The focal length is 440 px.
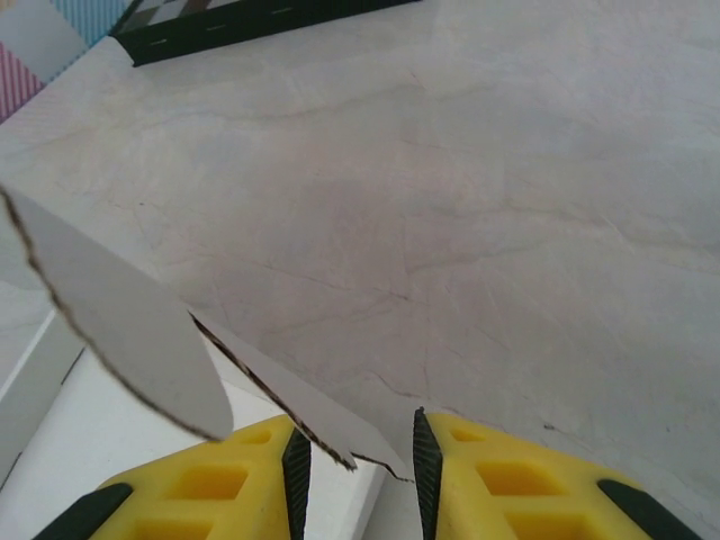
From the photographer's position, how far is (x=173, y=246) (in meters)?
0.333

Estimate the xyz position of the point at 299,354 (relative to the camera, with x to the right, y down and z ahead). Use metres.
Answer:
(-0.031, 0.047, 0.249)

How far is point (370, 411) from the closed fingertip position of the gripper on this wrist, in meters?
0.131

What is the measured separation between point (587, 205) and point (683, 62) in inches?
4.83

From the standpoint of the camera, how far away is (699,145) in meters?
0.237

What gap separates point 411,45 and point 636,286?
269 millimetres

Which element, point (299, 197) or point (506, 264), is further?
point (299, 197)

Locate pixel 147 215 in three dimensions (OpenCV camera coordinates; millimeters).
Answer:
(-171, -46, 364)

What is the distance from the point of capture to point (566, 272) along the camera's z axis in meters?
0.224

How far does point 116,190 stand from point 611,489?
0.436 meters

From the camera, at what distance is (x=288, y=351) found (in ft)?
0.830

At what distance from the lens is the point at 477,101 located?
0.310 m

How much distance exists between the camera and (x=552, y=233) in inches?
9.38

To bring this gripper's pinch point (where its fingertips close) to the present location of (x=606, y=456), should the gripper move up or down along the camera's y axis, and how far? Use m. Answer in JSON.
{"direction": "down", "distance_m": 0.040}

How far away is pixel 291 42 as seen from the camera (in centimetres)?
43.9

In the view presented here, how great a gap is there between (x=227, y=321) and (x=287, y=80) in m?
0.242

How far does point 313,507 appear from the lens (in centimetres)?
20.4

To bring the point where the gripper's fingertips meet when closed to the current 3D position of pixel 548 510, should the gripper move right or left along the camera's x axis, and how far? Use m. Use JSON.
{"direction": "right", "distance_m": 0.023}

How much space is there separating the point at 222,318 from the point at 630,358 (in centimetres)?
22.4

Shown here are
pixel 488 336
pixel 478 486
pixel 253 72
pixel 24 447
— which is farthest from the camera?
pixel 253 72

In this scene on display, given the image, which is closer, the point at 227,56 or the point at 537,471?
the point at 537,471

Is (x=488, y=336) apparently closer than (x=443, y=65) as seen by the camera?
Yes

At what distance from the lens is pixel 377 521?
193 millimetres

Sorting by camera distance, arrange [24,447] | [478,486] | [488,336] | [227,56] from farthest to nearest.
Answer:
[227,56], [24,447], [488,336], [478,486]

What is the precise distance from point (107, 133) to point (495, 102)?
1.300 ft

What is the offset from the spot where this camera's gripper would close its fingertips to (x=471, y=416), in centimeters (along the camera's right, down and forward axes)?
(5.3, 3.2, 11.0)

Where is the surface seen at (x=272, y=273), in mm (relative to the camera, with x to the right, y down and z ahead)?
(-53, 2, 288)
